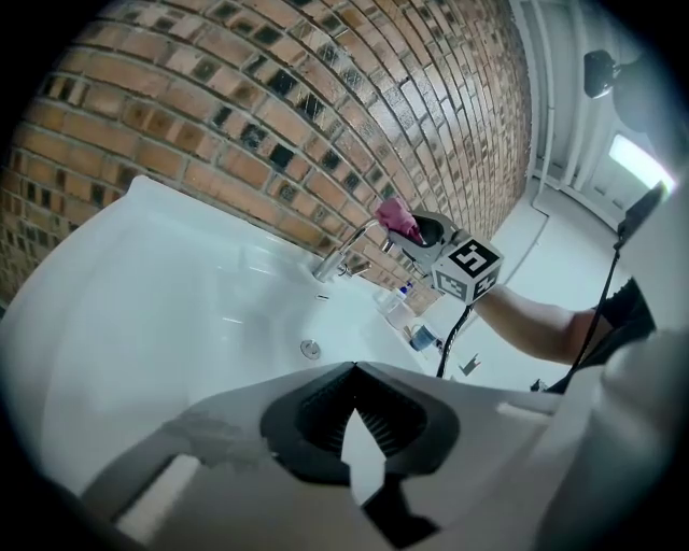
Operator: Please compute the straight-line distance between the faucet at [333, 262] and point [263, 235]. Report lengths in cm. A rough figure will do. Use a full sentence.
Robot: Taking depth into account, the faucet at [333, 262] and point [263, 235] are 20 cm apart.
Operator: Work out how far point [384, 379] is from the camera's viewpoint. Report lengths in cm. A rough figure will do. Use a full sentence.
Robot: From where the picture was taken, point [384, 379] is about 8 cm away.
Operator: What's the spatial distance between point [384, 379] and point [204, 207] in cm? A rough figure will do. Use a full sentence.
Robot: The segment joining point [384, 379] and point [204, 207] has a length of 43 cm.
